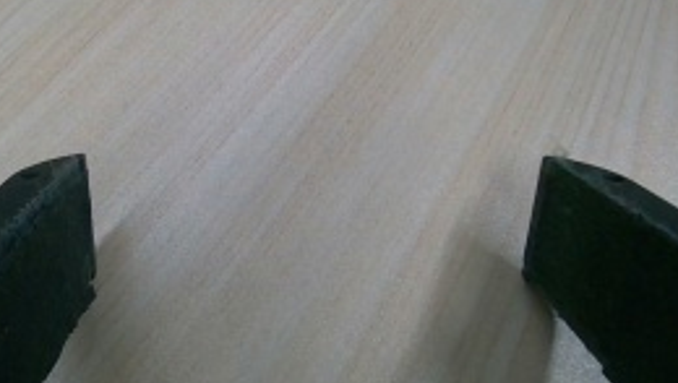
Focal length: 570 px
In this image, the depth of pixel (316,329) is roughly 0.102 m.
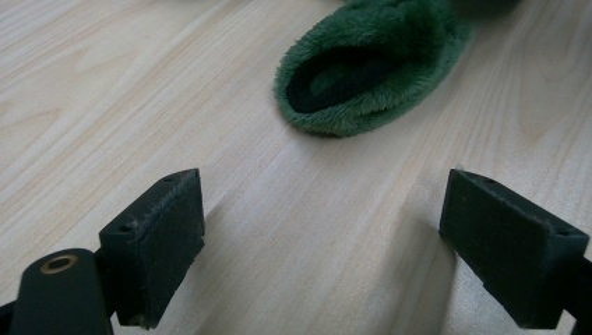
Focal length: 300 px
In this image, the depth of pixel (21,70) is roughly 0.138 m.
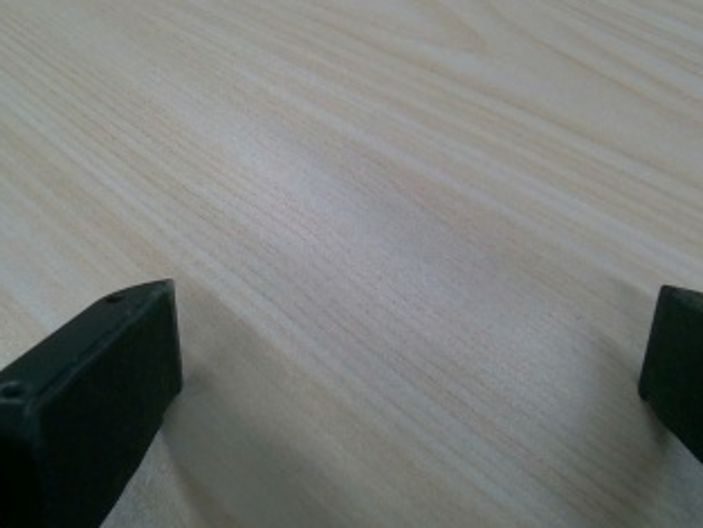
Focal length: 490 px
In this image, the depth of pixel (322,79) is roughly 0.138 m.
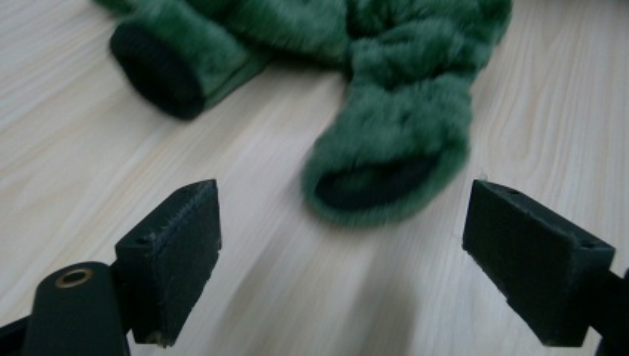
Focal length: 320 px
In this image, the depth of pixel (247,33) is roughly 0.150 m.
